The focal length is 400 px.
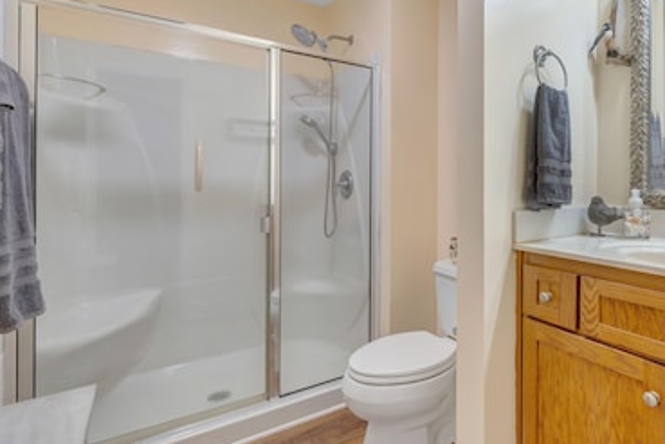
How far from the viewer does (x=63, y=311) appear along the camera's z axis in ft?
6.85

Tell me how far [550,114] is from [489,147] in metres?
0.24

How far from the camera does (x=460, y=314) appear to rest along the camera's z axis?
47.4 inches

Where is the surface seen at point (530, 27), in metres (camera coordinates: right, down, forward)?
(0.65, -0.63, 1.12)

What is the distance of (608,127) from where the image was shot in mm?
1292

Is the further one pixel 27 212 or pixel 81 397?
pixel 27 212

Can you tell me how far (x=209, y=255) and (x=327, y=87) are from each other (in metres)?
1.11

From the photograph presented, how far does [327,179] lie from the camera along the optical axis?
236 centimetres

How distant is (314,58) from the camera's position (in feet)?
7.06

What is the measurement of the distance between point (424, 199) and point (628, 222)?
1.16 meters

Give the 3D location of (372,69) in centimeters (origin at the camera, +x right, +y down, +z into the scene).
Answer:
(25, -87, 217)

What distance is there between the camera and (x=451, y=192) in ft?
6.91

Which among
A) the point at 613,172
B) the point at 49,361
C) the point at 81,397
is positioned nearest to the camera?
the point at 81,397

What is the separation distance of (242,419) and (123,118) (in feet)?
4.91

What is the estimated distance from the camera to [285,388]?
7.04 feet

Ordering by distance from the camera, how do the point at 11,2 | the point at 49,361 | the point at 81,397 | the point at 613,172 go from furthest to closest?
1. the point at 49,361
2. the point at 11,2
3. the point at 613,172
4. the point at 81,397

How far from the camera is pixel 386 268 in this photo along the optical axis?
7.21ft

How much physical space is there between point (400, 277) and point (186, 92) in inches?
58.2

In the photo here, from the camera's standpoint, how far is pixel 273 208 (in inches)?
86.4

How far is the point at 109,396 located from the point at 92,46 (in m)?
1.58

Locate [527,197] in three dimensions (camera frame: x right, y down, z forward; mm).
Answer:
(623, -78, 1137)

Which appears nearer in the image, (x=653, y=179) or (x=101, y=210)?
(x=653, y=179)
